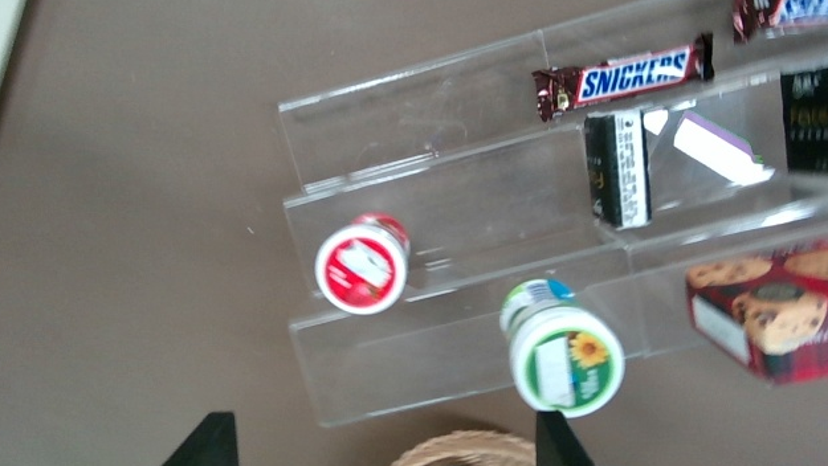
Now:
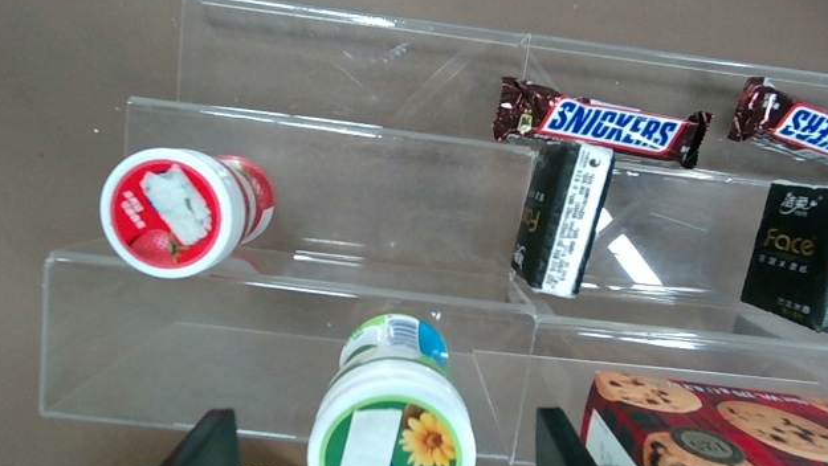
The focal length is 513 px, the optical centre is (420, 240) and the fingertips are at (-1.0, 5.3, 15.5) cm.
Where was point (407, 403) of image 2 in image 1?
[565, 332]
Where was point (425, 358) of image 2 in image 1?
[563, 301]
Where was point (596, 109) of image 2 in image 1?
[615, 68]
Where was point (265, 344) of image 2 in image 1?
[445, 333]
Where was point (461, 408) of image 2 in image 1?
[599, 323]
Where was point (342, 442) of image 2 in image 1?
[536, 368]
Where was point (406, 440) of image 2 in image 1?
[573, 354]
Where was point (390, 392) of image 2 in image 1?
[552, 329]
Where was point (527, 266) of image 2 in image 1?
[607, 214]
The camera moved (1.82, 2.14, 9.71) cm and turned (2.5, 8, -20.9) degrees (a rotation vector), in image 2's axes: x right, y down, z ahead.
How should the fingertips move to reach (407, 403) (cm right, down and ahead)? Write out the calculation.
Same point in image 1: (565, 332)
Lens distortion: small
Corrected for the turn = (565, 332) rotated by (-2.5, -8, 20.9) degrees = (447, 385)
Shift in x = 447 - 407 = 40 px
Pixels from centre = 447 - 420 = 27 px
Depth = (focal length * move right - pixels from centre * move ahead) / shift = (513 * 1.82 - 27 * 9.71) / 40 = (933.66 - 262.17) / 40 = 671.49 / 40 = 16.8 cm
Right of the camera = (x - centre x) * depth / focal length = (407 - 420) * 16.8 / 513 = -0.4 cm
Down from the camera = (y - centre y) * depth / focal length = (403 - 240) * 16.8 / 513 = 5.3 cm
Offset = (right, down, depth) - fingertips = (-0.4, 5.3, 16.8) - (-1.0, 5.3, 15.5) = (0.6, 0.0, 1.3) cm
Would the fingertips close on that exact spot? maybe
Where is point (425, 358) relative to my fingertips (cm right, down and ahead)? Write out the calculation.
Same point in image 1: (563, 301)
Lens distortion: small
Corrected for the turn = (563, 301) rotated by (-2.5, -8, 20.9) degrees = (456, 355)
Shift in x = 456 - 425 = 31 px
Pixels from centre = 456 - 420 = 36 px
Depth = (focal length * move right - pixels from centre * move ahead) / shift = (513 * 1.82 - 36 * 9.71) / 31 = (933.66 - 349.56) / 31 = 584.1 / 31 = 18.8 cm
Right of the camera = (x - centre x) * depth / focal length = (425 - 420) * 18.8 / 513 = 0.2 cm
Down from the camera = (y - centre y) * depth / focal length = (358 - 240) * 18.8 / 513 = 4.3 cm
Offset = (right, down, depth) - fingertips = (0.2, 4.3, 18.8) - (-1.0, 5.3, 15.5) = (1.2, -1.0, 3.3) cm
Would the fingertips close on that exact spot? no
